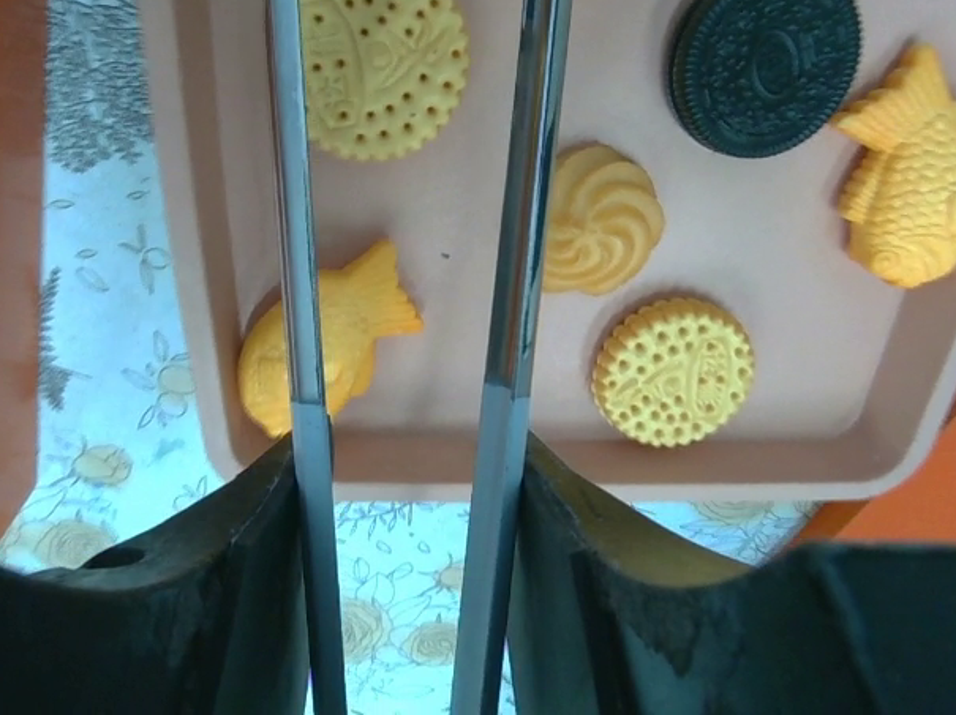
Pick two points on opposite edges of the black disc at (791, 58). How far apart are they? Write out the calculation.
True span ≈ 4.7 cm
Edge pixels: (670, 58), (858, 58)
Span in the image = 858 - 670 = 188 px
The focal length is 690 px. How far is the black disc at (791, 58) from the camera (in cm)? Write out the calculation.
Depth = focal length · true span / span in the image = 690 · 4.7 / 188 = 17.2 cm
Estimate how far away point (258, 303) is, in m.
0.20
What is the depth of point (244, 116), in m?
0.18
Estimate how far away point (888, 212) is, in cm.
18.5
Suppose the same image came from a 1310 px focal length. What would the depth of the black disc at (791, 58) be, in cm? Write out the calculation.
Depth = focal length · true span / span in the image = 1310 · 4.7 / 188 = 32.8 cm
